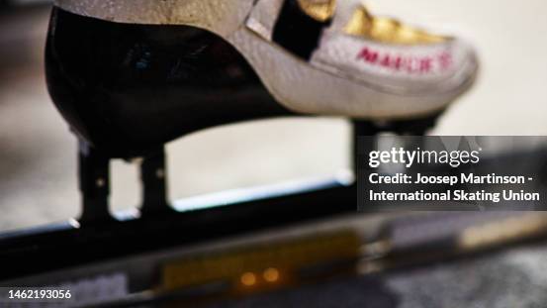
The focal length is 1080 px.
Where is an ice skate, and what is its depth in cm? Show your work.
Location: (233, 51)
Endpoints: (46, 48), (474, 53)
Size in the image = √((474 - 46)² + (53 - 48)²) = 428 px
Actual size ≈ 26.5 cm
Distance = focal length × actual size / size in the image = 1080 × 26.5 / 428 = 66.9 cm
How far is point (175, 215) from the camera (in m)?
0.725
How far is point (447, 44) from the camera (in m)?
0.759
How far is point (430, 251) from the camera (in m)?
0.789
